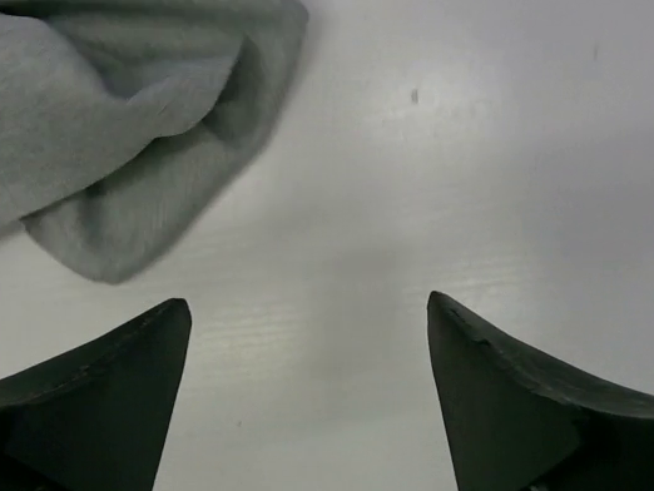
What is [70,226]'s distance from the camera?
10.40 inches

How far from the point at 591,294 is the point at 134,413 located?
0.237 m

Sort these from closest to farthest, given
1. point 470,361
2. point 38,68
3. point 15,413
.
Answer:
point 15,413, point 470,361, point 38,68

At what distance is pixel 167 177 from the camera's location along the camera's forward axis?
25.9 centimetres

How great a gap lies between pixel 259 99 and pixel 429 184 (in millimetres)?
96

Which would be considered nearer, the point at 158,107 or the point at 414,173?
the point at 158,107

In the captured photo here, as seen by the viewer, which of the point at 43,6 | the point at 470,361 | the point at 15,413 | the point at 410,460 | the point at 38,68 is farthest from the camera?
the point at 410,460

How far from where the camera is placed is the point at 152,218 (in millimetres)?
262

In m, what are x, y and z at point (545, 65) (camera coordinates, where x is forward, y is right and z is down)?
(0.242, 0.108, -0.089)

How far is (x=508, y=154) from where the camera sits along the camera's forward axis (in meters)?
0.250

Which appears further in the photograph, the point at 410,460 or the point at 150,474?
the point at 410,460

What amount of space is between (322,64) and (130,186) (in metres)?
0.118

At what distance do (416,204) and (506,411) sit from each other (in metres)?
0.177

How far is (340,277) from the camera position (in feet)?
0.863

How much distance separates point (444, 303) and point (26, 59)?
0.192 m

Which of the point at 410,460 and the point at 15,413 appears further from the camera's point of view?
the point at 410,460

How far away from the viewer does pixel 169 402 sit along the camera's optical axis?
13.0 cm

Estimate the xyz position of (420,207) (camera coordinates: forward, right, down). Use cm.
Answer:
(25.6, 4.8, -2.0)

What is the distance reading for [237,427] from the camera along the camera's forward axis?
279 millimetres

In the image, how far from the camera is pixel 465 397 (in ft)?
0.364

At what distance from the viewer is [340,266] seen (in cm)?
26.2

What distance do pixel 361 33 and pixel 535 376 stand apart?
0.205 m

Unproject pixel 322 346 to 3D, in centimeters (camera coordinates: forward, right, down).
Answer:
(26.9, -0.2, 5.5)
